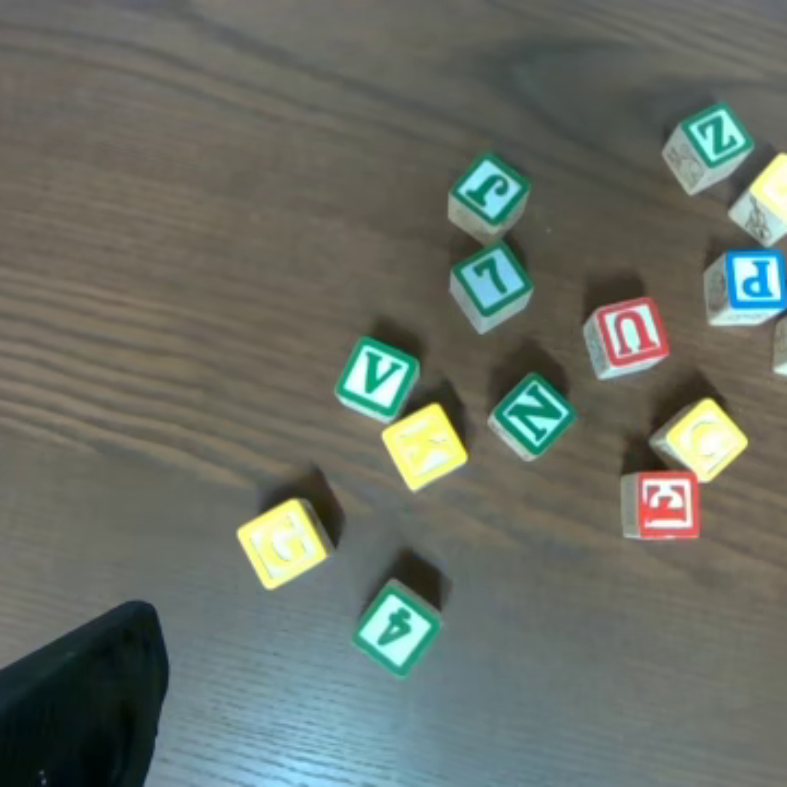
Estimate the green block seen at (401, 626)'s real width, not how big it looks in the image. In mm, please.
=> ~32 mm
